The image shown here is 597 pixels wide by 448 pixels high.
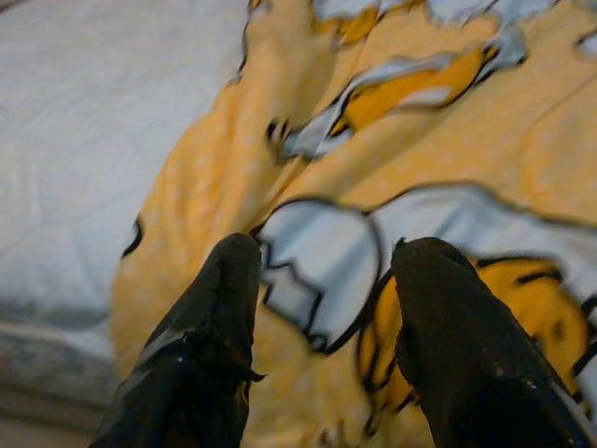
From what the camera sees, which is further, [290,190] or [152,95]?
[152,95]

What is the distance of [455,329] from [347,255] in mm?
172

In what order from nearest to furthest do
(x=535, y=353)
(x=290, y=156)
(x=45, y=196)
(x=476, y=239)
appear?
(x=535, y=353) < (x=476, y=239) < (x=290, y=156) < (x=45, y=196)

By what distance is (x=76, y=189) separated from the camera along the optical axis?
37.1 centimetres

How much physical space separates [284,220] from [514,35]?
318 millimetres

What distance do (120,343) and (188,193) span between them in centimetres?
13.6

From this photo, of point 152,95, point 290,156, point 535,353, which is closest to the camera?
point 535,353

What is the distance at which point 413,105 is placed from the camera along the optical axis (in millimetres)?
307

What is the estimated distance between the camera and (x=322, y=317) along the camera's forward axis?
242 millimetres

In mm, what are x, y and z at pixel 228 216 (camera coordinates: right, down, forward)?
(-46, -5, 256)

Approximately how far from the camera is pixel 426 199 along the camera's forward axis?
253 mm

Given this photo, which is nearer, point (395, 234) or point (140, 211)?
point (395, 234)

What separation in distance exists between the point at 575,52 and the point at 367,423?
1.232 ft

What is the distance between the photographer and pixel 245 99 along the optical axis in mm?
318

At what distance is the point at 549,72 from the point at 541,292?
8.95 inches

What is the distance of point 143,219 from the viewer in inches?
12.07

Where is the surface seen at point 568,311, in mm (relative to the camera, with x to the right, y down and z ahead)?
(153, 49, 206)

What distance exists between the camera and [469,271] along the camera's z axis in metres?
0.081

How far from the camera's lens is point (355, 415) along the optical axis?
250mm

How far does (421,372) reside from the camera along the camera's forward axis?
82 millimetres

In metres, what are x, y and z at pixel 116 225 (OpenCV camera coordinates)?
(-0.160, 0.002, 0.335)

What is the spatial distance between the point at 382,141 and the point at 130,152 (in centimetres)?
26.2

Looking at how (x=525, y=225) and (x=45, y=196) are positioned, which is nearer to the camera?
(x=525, y=225)
